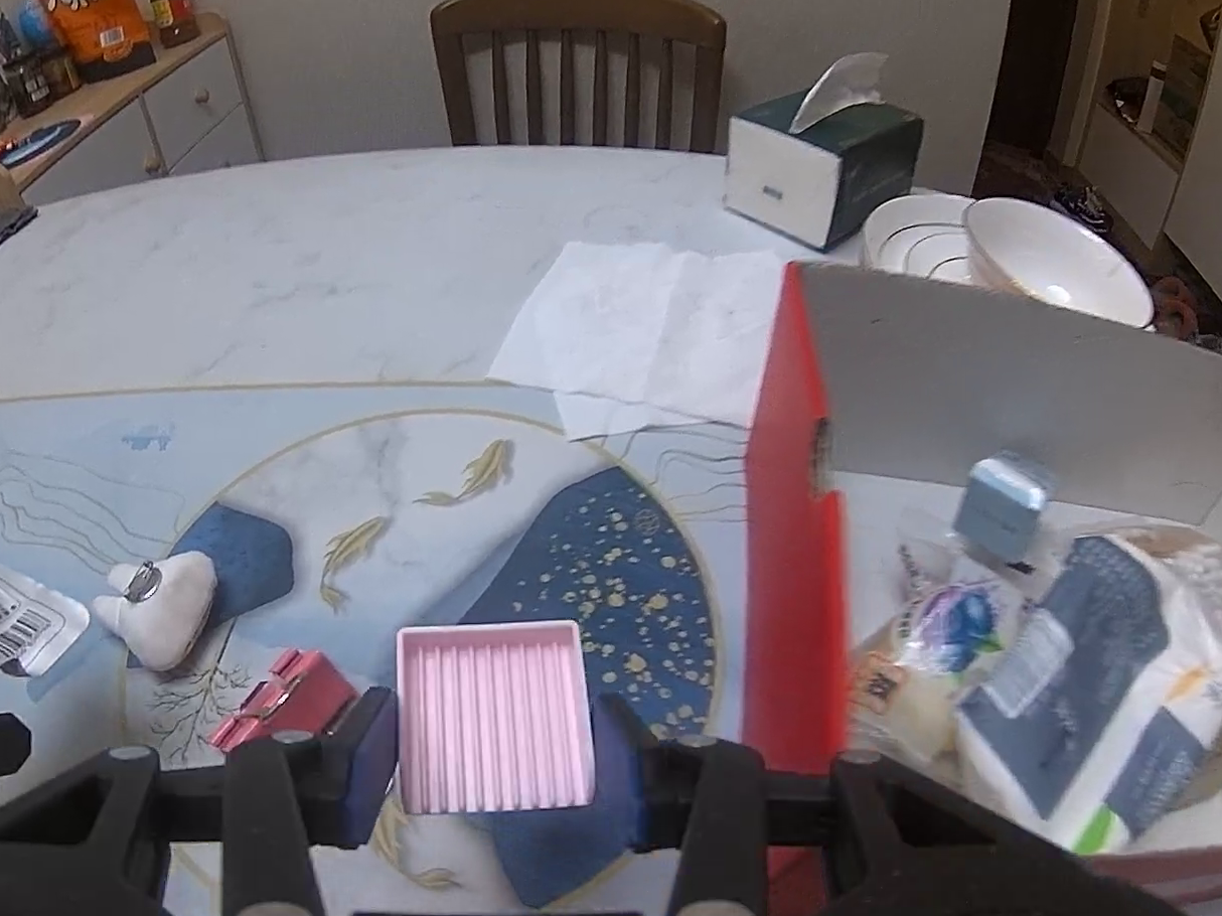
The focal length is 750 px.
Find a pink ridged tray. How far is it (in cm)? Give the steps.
Position in the image: (494, 727)
Edges: (490, 624), (499, 811)
Size in pixels = sqrt((499 - 490)**2 + (811 - 624)**2) = 187 px
Actual size ~ 3.9 cm
Depth = focal length * actual size / size in pixels = 750 * 3.9 / 187 = 15.6 cm
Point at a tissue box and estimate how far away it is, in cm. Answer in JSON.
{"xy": [818, 182], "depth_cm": 40.3}
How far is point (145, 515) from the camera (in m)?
0.34
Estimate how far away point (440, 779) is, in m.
0.14
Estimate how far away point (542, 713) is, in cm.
15.0
